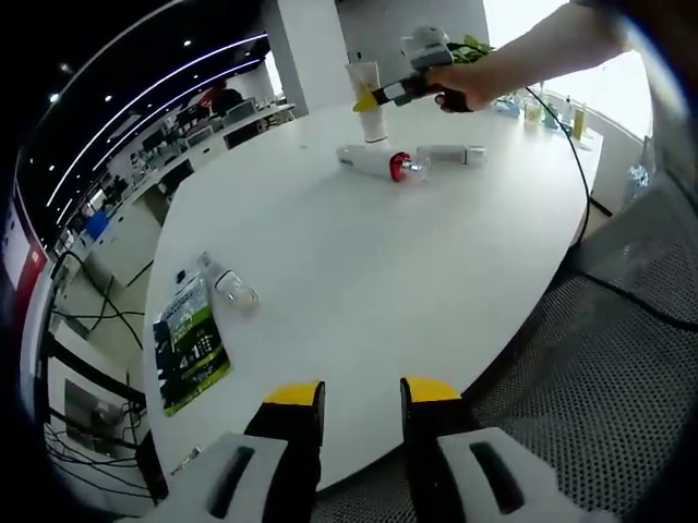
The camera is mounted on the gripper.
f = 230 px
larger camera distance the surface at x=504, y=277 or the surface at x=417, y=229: the surface at x=417, y=229
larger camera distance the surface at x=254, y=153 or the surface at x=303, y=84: the surface at x=303, y=84
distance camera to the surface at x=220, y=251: 0.292 meters
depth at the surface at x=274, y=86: 3.802 meters
